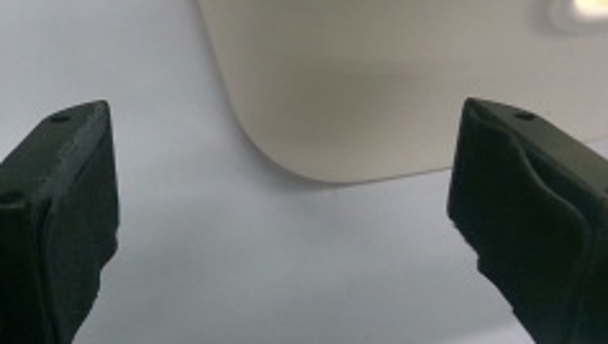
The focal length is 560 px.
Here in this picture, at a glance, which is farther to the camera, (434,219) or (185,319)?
(434,219)

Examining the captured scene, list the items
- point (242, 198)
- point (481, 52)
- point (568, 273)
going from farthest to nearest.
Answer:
point (242, 198)
point (481, 52)
point (568, 273)

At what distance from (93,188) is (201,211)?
0.075 metres

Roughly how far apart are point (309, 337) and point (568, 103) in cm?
9.4

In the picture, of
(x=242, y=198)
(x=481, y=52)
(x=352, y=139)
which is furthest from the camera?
(x=242, y=198)

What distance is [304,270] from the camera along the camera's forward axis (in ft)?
0.542

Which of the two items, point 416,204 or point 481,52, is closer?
point 481,52

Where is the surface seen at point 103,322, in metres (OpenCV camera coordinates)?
(-0.053, 0.040, 0.144)

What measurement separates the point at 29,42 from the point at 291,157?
99 millimetres

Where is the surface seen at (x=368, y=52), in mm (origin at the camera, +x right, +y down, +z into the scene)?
(12, -23, 111)

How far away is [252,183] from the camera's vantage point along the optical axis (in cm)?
17.5

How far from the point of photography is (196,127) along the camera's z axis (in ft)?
0.587

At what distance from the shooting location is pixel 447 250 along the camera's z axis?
0.179 meters

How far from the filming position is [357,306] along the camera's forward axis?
6.45 inches

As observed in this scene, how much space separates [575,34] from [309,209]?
0.088 m

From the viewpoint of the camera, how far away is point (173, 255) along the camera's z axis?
158 mm

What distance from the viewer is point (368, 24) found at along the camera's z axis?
104 mm

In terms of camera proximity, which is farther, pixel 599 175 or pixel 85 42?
pixel 85 42

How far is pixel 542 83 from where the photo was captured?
0.130m

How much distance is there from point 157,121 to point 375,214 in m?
0.076

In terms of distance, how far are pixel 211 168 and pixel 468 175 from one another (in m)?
0.089

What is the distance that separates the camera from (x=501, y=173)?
96 millimetres

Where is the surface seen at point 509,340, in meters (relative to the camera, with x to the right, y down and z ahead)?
(0.060, 0.049, 0.170)
